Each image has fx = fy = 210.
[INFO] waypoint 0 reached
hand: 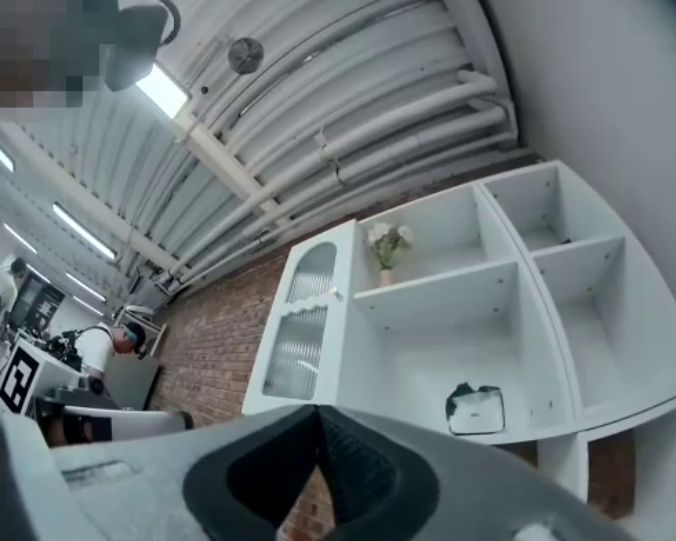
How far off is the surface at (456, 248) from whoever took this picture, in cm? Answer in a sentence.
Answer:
As far as I can tell, the surface at (456, 248) is 75.4 cm from the camera.
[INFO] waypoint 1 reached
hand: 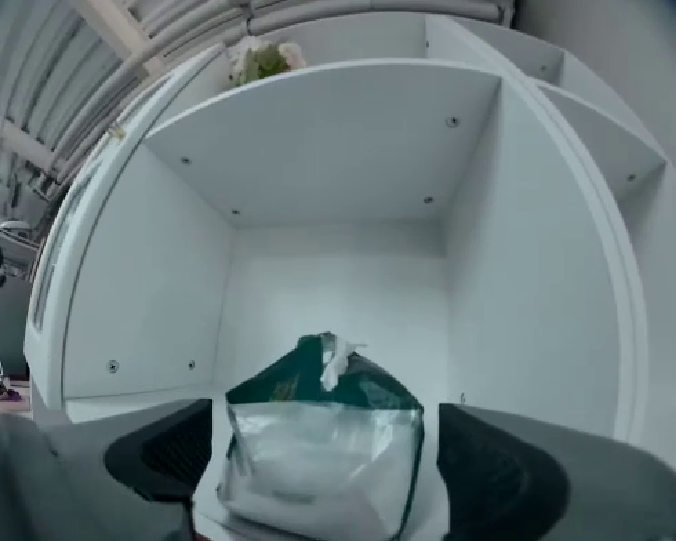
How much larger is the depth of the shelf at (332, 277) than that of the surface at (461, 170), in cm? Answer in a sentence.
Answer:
The front-to-back separation from the surface at (461, 170) back to the shelf at (332, 277) is 9.8 cm.
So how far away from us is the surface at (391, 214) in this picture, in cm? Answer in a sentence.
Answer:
The estimated depth of the surface at (391, 214) from the camera is 35.4 cm.
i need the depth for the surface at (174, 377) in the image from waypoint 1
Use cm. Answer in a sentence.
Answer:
The distance between the camera and the surface at (174, 377) in the image from waypoint 1 comes out to 21.9 cm.
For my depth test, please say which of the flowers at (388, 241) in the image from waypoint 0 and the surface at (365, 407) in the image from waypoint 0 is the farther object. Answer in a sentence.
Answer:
Depth comparison of the flowers at (388, 241) in the image from waypoint 0 and the surface at (365, 407) in the image from waypoint 0: the farther is the flowers at (388, 241) in the image from waypoint 0.
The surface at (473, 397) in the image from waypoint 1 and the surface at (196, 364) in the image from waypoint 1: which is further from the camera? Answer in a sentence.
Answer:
Of the surface at (473, 397) in the image from waypoint 1 and the surface at (196, 364) in the image from waypoint 1, the one with the larger depth is the surface at (196, 364) in the image from waypoint 1.
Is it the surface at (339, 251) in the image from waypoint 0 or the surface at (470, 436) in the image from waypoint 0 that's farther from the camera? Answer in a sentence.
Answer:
Measured from the camera, the farther of the surface at (339, 251) in the image from waypoint 0 and the surface at (470, 436) in the image from waypoint 0 is the surface at (339, 251) in the image from waypoint 0.
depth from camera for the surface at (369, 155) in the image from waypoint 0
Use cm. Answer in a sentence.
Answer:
The estimated depth of the surface at (369, 155) in the image from waypoint 0 from the camera is 119.4 cm.
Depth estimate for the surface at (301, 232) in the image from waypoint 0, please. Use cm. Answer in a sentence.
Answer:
The scene depth at the surface at (301, 232) in the image from waypoint 0 is 171.5 cm.
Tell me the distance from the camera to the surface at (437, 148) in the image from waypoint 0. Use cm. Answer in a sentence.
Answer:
The depth of the surface at (437, 148) in the image from waypoint 0 is 109.8 cm.
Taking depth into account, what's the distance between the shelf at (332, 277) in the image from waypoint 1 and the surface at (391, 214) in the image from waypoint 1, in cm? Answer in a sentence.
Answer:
The segment joining the shelf at (332, 277) in the image from waypoint 1 and the surface at (391, 214) in the image from waypoint 1 has a length of 14.9 cm.
